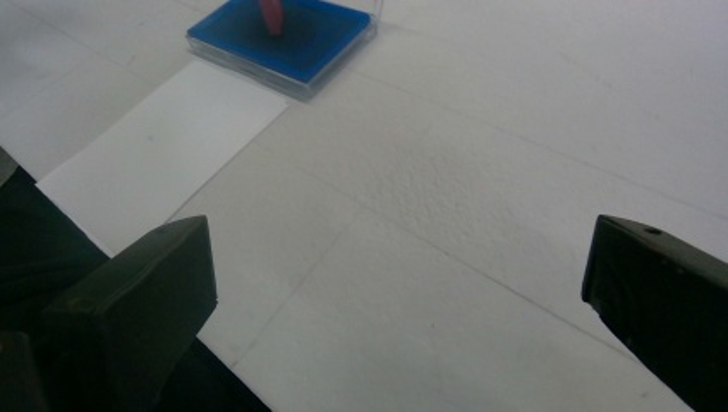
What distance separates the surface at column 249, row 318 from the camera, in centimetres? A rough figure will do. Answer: Roughly 19 cm.
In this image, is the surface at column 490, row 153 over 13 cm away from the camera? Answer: Yes.
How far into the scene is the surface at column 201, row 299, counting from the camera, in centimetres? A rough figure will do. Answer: Close to 8 cm.
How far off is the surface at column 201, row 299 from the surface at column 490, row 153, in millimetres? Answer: Close to 191 mm.
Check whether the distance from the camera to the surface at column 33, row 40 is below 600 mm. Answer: Yes.
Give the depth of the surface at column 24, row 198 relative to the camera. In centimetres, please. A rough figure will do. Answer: I'd say 26 cm.
